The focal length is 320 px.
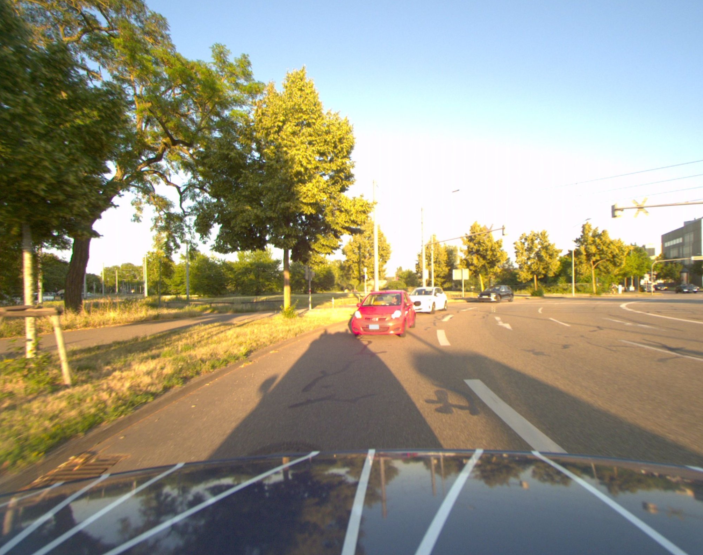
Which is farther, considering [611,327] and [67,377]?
[611,327]

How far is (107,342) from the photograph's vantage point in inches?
413

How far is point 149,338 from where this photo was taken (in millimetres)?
11156

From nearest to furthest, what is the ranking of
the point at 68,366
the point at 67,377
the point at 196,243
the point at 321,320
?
the point at 67,377
the point at 68,366
the point at 321,320
the point at 196,243

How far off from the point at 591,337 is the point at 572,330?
1.28 meters

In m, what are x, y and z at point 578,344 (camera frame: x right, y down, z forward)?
(6.11, 1.80, 8.07)

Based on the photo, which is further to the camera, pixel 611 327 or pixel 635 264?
pixel 635 264

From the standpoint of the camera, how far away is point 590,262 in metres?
44.5

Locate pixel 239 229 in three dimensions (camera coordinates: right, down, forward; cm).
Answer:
(-410, -177, 1226)

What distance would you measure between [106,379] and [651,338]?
42.9ft

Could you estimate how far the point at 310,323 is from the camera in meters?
13.7

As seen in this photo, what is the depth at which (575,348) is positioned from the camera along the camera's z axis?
7776 mm

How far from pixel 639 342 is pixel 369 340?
24.7 ft

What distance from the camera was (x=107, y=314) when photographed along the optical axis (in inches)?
609

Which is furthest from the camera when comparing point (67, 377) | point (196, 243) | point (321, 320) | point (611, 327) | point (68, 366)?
point (196, 243)

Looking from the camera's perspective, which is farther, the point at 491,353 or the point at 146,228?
the point at 146,228

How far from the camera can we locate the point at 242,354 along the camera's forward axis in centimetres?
766

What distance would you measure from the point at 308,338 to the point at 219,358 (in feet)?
11.9

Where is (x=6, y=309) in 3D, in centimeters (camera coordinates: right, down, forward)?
(-1906, 185, 1900)

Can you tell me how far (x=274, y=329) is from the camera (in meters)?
12.6

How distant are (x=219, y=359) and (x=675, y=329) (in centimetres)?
1388

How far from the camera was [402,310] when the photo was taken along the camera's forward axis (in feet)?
32.9

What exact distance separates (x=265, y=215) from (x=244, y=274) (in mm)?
49005
